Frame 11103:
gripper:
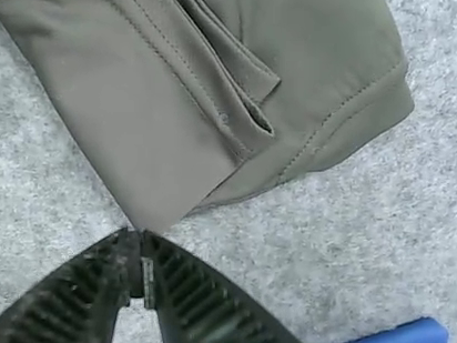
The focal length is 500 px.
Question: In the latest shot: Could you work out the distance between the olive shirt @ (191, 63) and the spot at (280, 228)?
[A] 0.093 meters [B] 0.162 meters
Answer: [A] 0.093 meters

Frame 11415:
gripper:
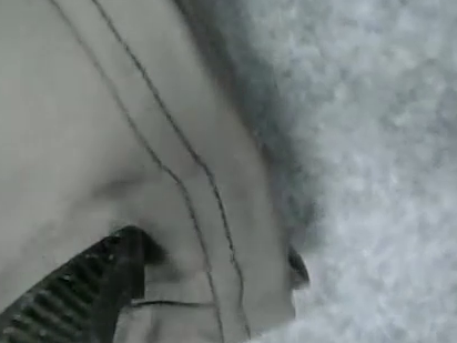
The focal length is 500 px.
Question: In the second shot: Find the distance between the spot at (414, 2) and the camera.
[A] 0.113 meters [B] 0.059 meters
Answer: [A] 0.113 meters

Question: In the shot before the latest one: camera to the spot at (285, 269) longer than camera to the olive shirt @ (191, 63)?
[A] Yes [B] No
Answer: [A] Yes

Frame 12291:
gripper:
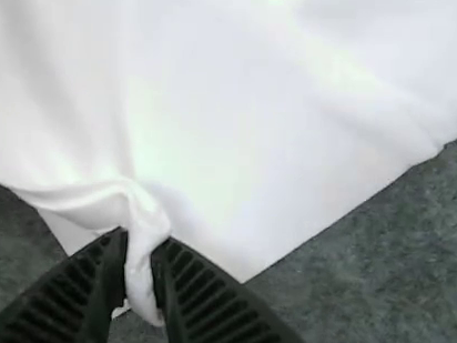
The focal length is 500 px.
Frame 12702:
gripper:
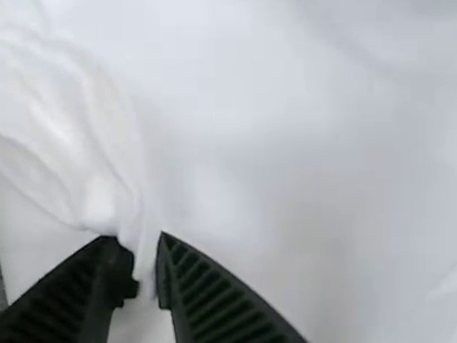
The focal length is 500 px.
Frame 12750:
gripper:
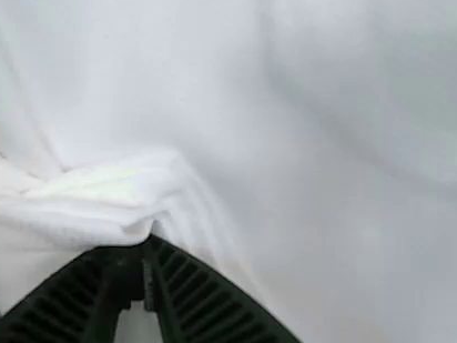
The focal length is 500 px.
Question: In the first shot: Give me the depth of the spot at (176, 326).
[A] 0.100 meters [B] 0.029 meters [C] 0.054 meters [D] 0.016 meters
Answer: [A] 0.100 meters

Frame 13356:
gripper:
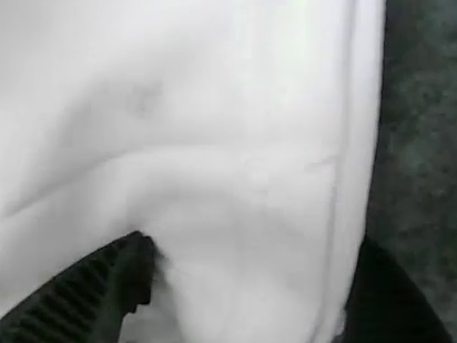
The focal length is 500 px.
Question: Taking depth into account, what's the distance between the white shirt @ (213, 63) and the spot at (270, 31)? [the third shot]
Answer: 0.017 meters

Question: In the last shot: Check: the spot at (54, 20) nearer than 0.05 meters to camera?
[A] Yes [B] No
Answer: [B] No

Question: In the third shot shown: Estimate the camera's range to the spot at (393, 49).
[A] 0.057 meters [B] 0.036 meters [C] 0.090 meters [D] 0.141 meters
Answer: [D] 0.141 meters

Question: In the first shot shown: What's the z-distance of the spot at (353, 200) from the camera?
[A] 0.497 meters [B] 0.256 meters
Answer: [B] 0.256 meters

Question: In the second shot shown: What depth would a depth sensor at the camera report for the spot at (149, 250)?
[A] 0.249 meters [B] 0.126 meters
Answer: [B] 0.126 meters

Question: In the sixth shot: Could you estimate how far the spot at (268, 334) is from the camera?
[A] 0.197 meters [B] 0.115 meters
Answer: [B] 0.115 meters

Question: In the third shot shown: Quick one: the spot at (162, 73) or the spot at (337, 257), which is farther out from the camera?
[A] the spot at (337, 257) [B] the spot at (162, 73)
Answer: [A] the spot at (337, 257)

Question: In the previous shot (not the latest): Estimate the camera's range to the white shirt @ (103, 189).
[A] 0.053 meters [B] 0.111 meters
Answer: [B] 0.111 meters

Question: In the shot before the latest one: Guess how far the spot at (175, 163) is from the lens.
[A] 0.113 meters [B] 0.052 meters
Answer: [A] 0.113 meters

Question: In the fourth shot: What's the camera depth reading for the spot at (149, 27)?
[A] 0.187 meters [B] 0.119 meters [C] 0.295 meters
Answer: [B] 0.119 meters

